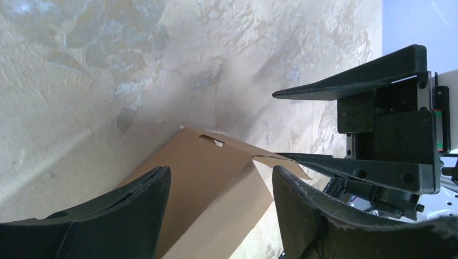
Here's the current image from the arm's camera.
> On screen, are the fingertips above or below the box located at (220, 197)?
above
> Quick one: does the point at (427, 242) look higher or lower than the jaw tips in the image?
lower
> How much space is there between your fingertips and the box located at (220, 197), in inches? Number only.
0.7
